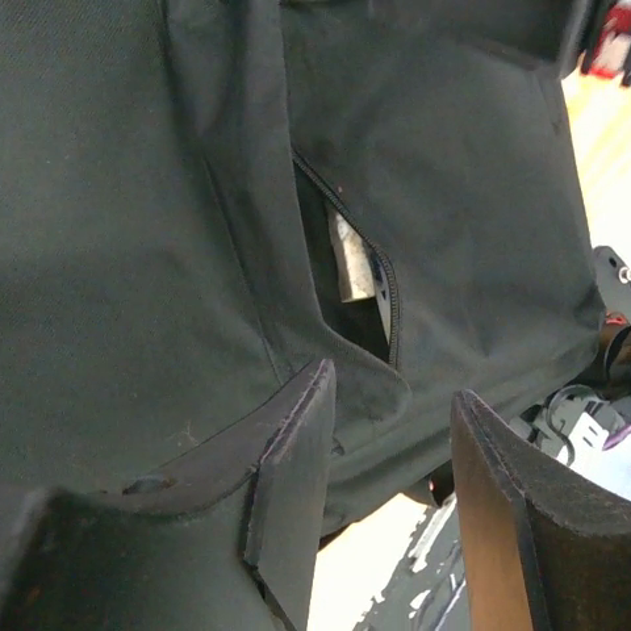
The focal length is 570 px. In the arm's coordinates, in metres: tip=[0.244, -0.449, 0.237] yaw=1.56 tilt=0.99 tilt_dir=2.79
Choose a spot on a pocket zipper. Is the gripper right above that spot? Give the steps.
Pocket zipper: at (395, 296)
Where the gripper would land: (263, 365)
Gap right in the image ≈ 0.052 m
Gap up in the image ≈ 0.034 m
Image right, in the arm's axes = (cos(yaw), sin(yaw)) = (cos(1.56), sin(1.56)) = (0.011, 1.000)
Image up, in the arm's axes = (-sin(yaw), cos(yaw)) = (-1.000, 0.011)
Move = gap right * image right + gap up * image up = 0.052 * (0.011, 1.000) + 0.034 * (-1.000, 0.011) = (-0.033, 0.052) m
Goal = tip + move = (0.244, -0.449) + (-0.033, 0.052) = (0.211, -0.397) m
Length of the move = sqrt((-0.033)^2 + 0.052^2) = 0.062 m
Lined up (within 0.02 m)? 0.062 >= 0.02, so no
